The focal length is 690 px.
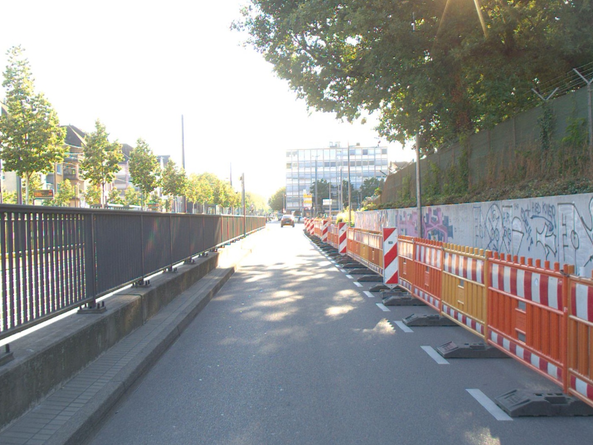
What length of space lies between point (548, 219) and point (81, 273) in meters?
9.33

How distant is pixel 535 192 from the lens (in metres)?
14.0

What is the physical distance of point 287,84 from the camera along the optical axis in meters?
34.3

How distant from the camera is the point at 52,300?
5842 millimetres

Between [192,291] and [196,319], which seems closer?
[196,319]

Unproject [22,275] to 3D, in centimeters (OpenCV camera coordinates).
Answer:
(-205, 38, 519)

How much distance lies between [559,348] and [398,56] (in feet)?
45.4

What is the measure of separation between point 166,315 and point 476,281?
4.18 m

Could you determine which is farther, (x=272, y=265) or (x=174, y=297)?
(x=272, y=265)

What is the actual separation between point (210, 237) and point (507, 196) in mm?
7527

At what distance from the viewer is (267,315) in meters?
10.6

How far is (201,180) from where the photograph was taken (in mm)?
73530

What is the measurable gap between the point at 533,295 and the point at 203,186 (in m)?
68.3

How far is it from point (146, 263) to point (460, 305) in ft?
14.4

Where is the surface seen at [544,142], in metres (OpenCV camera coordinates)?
(6.21, -1.91, 17.25)

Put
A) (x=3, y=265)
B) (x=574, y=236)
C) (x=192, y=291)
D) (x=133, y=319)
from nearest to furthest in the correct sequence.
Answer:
(x=3, y=265) < (x=133, y=319) < (x=574, y=236) < (x=192, y=291)

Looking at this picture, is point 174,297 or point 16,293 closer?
point 16,293

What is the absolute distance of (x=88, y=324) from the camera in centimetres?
625

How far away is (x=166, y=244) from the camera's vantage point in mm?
11497

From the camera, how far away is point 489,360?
736 cm

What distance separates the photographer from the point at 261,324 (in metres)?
9.79

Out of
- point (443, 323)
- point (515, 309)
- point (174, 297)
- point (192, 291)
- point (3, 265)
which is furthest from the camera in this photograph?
point (192, 291)

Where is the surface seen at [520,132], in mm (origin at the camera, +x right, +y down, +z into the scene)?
(6258, -2406, 19267)
